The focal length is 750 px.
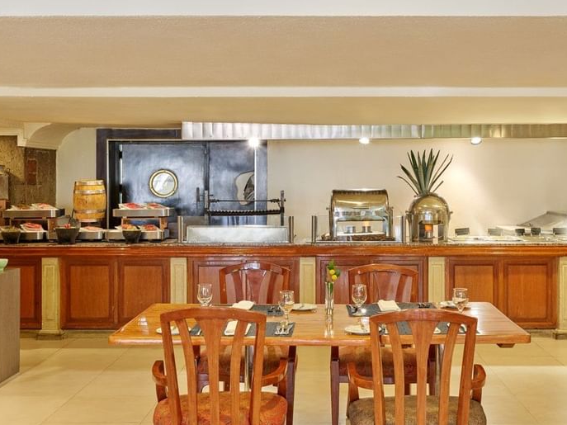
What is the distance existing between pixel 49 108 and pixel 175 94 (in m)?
1.77

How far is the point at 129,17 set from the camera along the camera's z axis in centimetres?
332

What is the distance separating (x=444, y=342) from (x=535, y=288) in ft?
15.5

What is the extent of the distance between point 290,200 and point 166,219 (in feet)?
5.61

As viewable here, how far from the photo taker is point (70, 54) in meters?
4.33

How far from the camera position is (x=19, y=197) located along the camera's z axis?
9.80 meters

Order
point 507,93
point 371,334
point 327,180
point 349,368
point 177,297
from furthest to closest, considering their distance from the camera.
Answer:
point 327,180, point 177,297, point 507,93, point 349,368, point 371,334

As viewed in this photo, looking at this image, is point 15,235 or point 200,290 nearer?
point 200,290

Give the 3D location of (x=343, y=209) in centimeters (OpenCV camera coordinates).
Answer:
(69, -4, 839)

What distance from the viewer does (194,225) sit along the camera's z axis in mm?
10534

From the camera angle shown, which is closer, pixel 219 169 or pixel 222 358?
pixel 222 358

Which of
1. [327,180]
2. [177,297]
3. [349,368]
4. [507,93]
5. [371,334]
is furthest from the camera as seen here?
[327,180]

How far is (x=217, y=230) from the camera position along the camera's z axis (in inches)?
343

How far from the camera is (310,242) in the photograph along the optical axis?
28.1 ft

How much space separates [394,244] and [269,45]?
414cm

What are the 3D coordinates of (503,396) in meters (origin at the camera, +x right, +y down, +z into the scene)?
(1.64, 1.37, 5.53)

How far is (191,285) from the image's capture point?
25.9 ft

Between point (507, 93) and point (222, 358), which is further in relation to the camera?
point (507, 93)

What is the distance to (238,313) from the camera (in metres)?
3.35

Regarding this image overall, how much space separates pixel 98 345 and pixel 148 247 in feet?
3.54

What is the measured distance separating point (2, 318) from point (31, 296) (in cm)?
180

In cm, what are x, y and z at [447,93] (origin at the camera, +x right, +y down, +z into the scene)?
(133, -96, 592)

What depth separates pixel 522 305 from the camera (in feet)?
25.2
